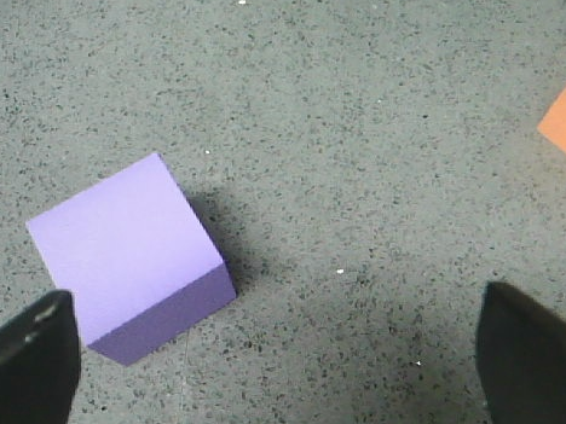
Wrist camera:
Query: How far is the spot at (x=513, y=407) from where the picture was taken? Round it.
Result: Approx. 11cm.
Query: How far apart, point to point, are the spot at (x=201, y=149) and the spot at (x=334, y=262)? Round it.
Result: Approx. 10cm.
Query: please estimate depth for the spot at (x=421, y=88)
Round it.
Result: Approx. 34cm.
